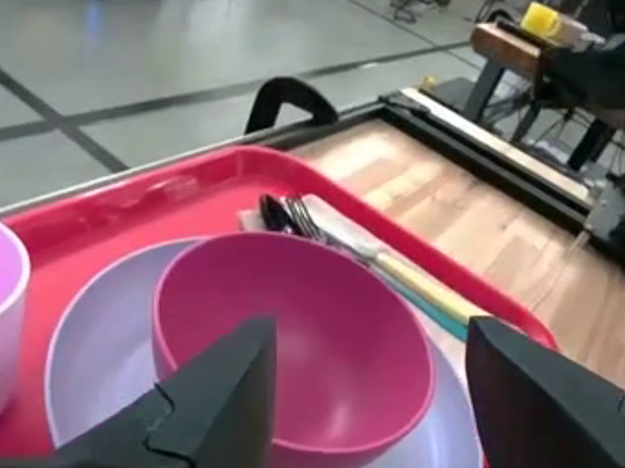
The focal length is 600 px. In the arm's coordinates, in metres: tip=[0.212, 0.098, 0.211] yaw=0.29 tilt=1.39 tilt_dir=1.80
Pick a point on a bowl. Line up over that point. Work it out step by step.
Bowl: pixel (305, 340)
Where the gripper would land: below the image
Error right in the image ≈ 0.030 m
Error up in the image ≈ 0.197 m
Image right, in the arm's axes = (cos(yaw), sin(yaw)) = (cos(0.29), sin(0.29)) = (0.958, 0.286)
Image up, in the arm's axes = (-sin(yaw), cos(yaw)) = (-0.286, 0.958)
Move = error right * image right + error up * image up = 0.030 * (0.958, 0.286) + 0.197 * (-0.286, 0.958) = (-0.028, 0.197) m
Goal = tip + move = (0.212, 0.098) + (-0.028, 0.197) = (0.184, 0.295) m
Distance to move = sqrt((-0.028)^2 + 0.197^2) = 0.199 m
Lined up already (within 0.02 m)? 0.199 >= 0.02, so no
